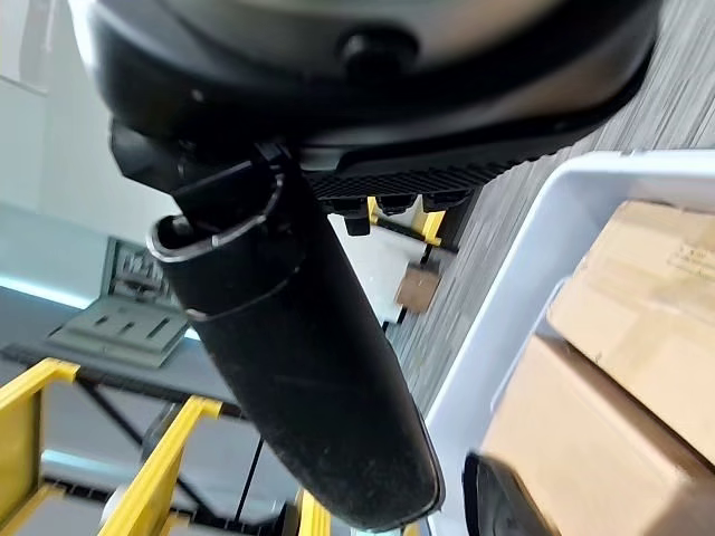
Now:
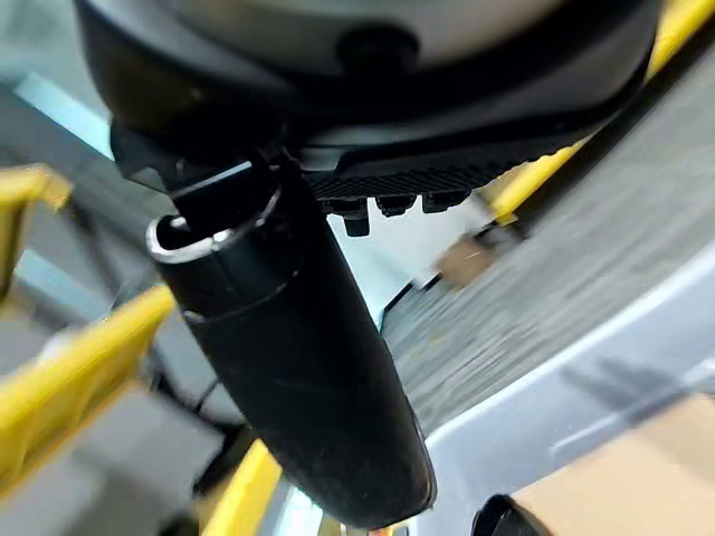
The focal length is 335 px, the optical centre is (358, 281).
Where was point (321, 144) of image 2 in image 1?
on the gripper
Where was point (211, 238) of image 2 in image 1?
on the gripper
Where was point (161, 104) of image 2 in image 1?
on the gripper
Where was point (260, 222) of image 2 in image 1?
on the gripper
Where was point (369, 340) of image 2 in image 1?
on the gripper
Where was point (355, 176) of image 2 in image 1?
on the gripper
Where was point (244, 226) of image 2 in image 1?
on the gripper
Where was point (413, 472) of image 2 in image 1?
on the gripper
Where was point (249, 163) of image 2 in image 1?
on the gripper
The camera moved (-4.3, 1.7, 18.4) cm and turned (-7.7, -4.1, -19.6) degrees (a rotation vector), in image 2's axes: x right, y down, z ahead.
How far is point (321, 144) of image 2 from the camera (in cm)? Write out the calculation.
Same point in image 1: it moves with the camera, so can't triangulate
Depth by eye ≈ 6.2 cm
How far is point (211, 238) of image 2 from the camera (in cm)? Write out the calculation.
Same point in image 1: it moves with the camera, so can't triangulate
Depth by eye ≈ 6.2 cm
